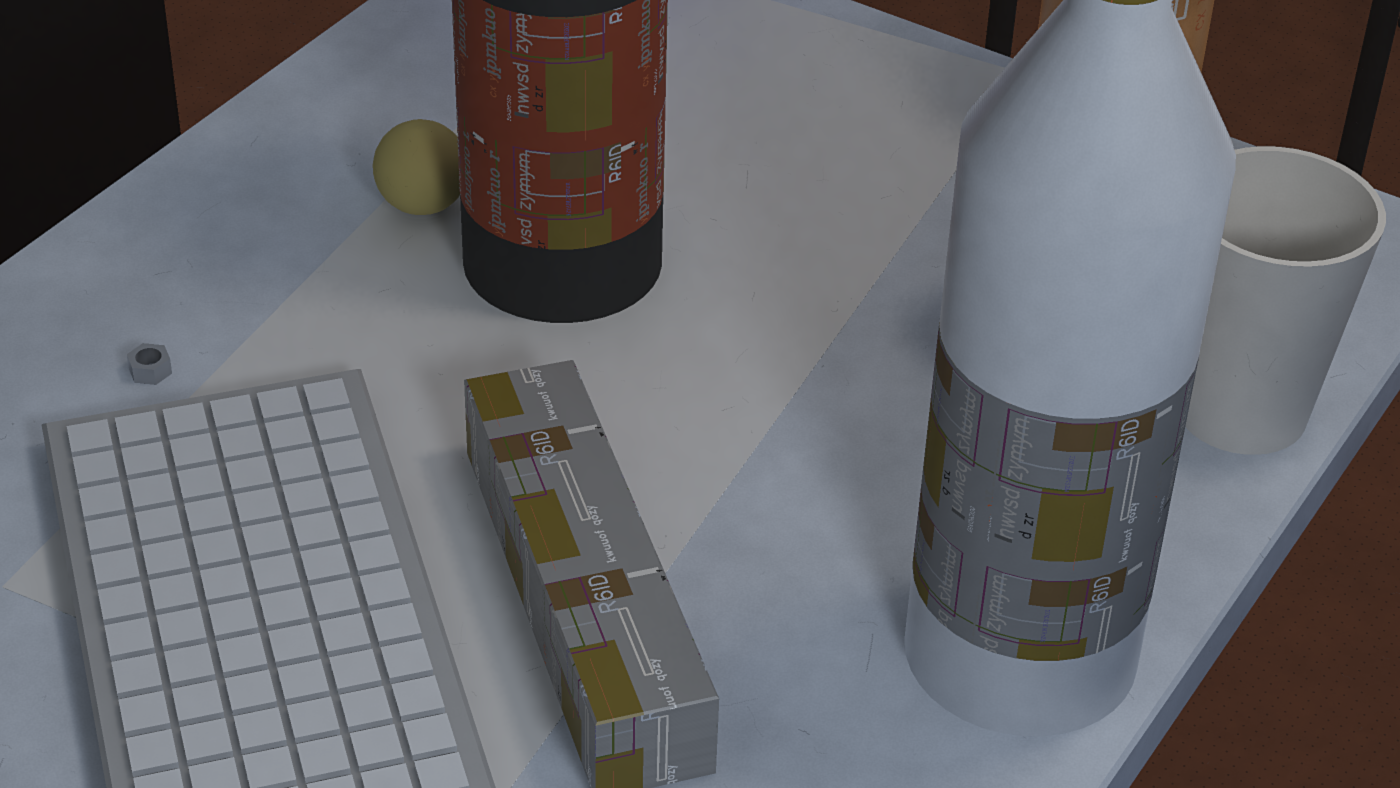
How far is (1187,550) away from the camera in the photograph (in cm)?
104.0

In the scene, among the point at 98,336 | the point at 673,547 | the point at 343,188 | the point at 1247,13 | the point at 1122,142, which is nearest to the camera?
the point at 1122,142

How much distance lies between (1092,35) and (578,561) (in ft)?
0.948

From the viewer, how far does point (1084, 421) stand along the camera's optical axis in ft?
2.832

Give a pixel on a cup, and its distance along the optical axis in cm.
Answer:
(1278, 301), 101.9 cm

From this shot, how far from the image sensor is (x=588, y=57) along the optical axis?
3.438ft

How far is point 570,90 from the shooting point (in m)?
1.056

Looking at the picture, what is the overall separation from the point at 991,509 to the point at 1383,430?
166.8 cm

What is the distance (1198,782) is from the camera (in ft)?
7.034

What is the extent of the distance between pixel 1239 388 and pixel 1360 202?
0.287 feet

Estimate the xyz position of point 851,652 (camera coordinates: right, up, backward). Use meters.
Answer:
(0.057, -0.097, -0.994)

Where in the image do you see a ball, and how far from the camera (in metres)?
(418, 167), 1.160 metres

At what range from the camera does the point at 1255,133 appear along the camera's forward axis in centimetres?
283.6

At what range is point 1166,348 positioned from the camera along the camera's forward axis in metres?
0.853

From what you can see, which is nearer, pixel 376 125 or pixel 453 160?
pixel 453 160

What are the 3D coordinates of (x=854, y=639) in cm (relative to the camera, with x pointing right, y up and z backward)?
(5.8, -9.3, -99.9)

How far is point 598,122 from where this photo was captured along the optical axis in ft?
3.511

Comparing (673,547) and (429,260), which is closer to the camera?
(673,547)

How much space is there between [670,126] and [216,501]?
0.330 m
